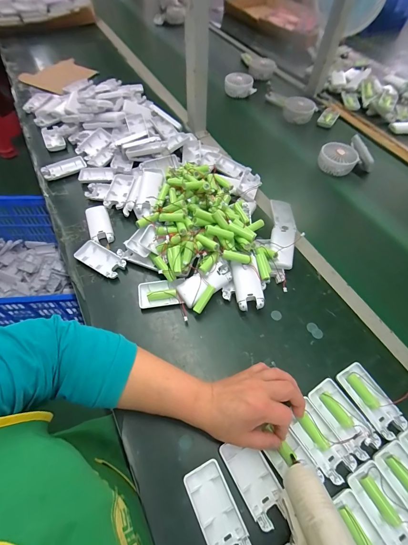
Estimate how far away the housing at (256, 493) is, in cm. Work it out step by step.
Opposite edges: (227, 444), (272, 529)
Physical size ~ 12.0 cm
Apparent size = sqrt((272 - 227)**2 + (529 - 444)**2) = 96 px
Focal length ~ 270 px
Distance = focal length * physical size / apparent size = 270 * 12.0 / 96 = 33.8 cm
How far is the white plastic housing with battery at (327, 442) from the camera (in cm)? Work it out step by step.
Opposite edges: (294, 421), (343, 483)
Physical size ~ 10.3 cm
Apparent size = sqrt((343 - 294)**2 + (483 - 421)**2) = 79 px
Distance = focal length * physical size / apparent size = 270 * 10.3 / 79 = 35.2 cm
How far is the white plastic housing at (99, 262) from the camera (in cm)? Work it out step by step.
Opposite edges: (83, 245), (123, 269)
Physical size ~ 8.8 cm
Apparent size = sqrt((123 - 83)**2 + (269 - 245)**2) = 47 px
Distance = focal length * physical size / apparent size = 270 * 8.8 / 47 = 50.6 cm
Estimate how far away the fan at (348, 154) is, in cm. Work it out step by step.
Opposite edges: (317, 159), (374, 160)
Physical size ~ 13.8 cm
Apparent size = sqrt((374 - 317)**2 + (160 - 159)**2) = 57 px
Distance = focal length * physical size / apparent size = 270 * 13.8 / 57 = 65.4 cm
